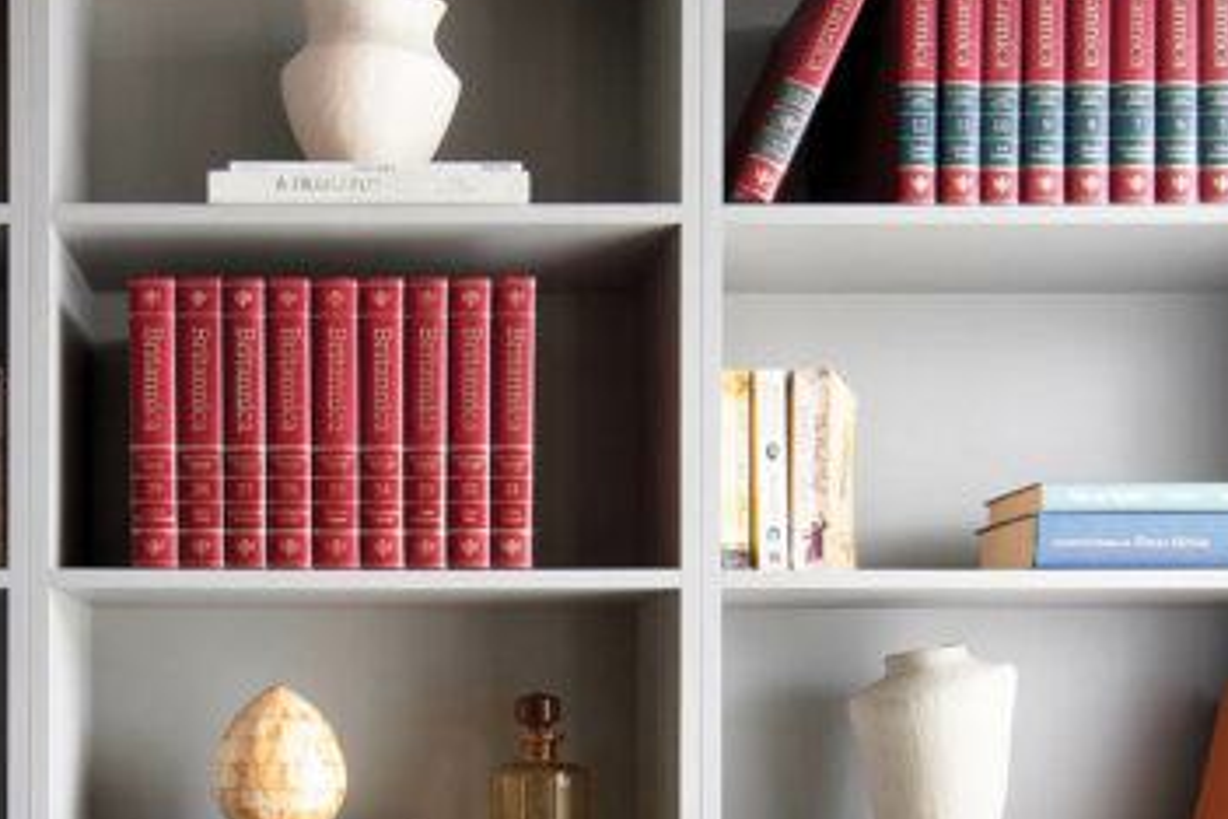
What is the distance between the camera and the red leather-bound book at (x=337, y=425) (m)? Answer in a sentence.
The red leather-bound book at (x=337, y=425) has a depth from the camera of 2.07 meters.
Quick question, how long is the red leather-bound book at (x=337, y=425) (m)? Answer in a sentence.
The span of the red leather-bound book at (x=337, y=425) along its longest direction is 0.26 meters.
